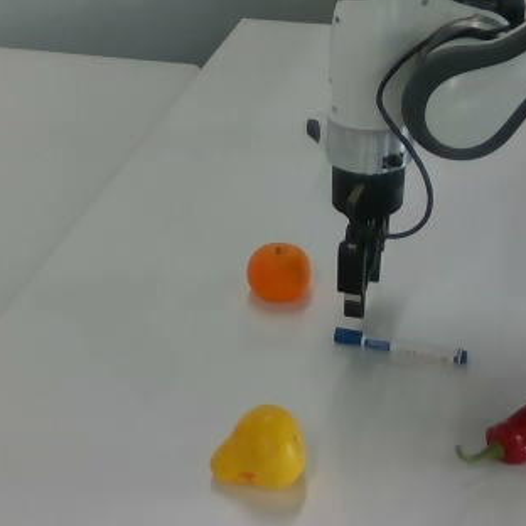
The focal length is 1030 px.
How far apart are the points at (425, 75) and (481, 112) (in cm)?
5.7
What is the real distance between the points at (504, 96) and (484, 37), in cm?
7.2
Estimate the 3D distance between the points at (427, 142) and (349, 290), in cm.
21.2
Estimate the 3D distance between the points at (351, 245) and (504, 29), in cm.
25.1
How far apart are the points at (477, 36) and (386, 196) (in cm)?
19.3
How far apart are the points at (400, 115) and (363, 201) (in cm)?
9.7
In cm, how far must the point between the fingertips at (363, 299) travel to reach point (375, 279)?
3.5
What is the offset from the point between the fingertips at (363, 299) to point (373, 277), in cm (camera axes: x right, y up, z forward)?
1.5, 2.5, 2.0
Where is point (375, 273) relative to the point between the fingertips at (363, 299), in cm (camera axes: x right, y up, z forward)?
1.6, 2.9, 1.7
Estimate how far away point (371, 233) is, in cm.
106.8
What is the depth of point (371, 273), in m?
1.163
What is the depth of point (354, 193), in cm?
103.6
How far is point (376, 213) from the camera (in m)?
1.043
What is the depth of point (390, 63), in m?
0.950
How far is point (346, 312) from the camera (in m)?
1.113
